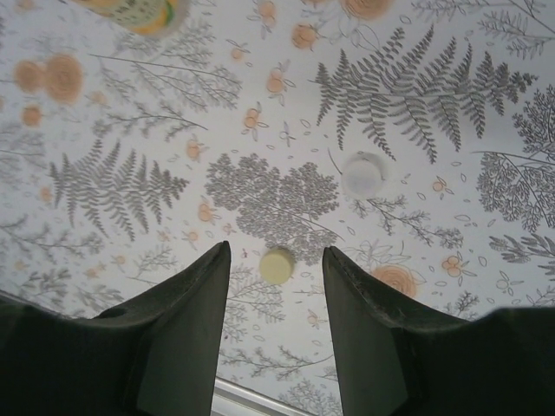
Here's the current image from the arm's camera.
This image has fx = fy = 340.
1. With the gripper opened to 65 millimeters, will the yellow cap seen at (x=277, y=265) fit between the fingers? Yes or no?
yes
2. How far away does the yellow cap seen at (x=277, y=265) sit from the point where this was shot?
299 millimeters
